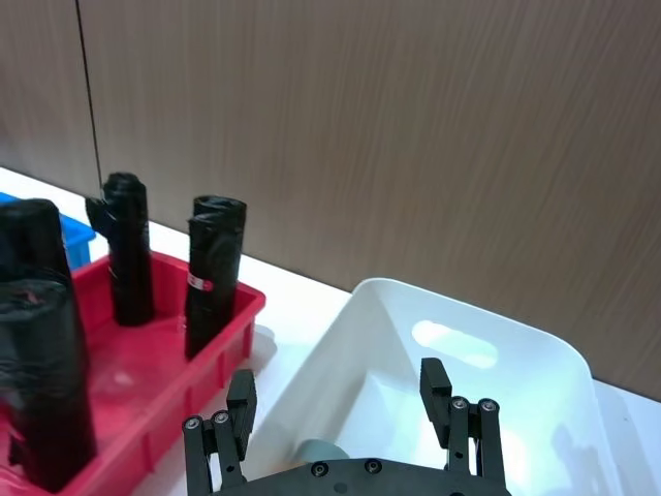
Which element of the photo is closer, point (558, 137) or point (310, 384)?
point (310, 384)

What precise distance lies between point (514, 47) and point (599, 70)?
3.00 inches

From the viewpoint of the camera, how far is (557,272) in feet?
1.460

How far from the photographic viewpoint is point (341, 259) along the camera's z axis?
0.548m

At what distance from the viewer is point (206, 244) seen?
1.144ft

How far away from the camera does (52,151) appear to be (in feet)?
2.201

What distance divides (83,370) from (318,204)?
1.113 feet

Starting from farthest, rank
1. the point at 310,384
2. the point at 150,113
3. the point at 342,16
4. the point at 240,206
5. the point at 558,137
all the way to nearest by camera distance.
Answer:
the point at 150,113 → the point at 342,16 → the point at 558,137 → the point at 240,206 → the point at 310,384

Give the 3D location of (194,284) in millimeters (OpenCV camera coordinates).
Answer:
(-121, 33, 368)

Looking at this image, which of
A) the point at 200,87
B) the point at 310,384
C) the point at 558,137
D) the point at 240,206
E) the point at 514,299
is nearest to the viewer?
the point at 310,384

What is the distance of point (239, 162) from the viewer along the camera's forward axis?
546mm

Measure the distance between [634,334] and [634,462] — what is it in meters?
0.130

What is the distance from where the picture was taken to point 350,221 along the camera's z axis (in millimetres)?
519

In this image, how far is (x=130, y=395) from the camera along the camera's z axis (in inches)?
14.21

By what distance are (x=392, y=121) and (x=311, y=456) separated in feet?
1.117

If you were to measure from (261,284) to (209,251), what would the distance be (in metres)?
0.205

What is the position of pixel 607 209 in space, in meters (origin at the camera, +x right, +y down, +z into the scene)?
(0.278, -0.039, 0.402)

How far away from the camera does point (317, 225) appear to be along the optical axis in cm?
54.0

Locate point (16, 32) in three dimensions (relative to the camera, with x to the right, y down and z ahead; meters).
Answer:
(-0.460, -0.318, 0.594)

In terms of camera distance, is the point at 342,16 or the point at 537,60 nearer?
the point at 537,60

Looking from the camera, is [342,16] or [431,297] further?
[342,16]

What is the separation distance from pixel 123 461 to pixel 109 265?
209 mm

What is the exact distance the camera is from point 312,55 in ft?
1.483
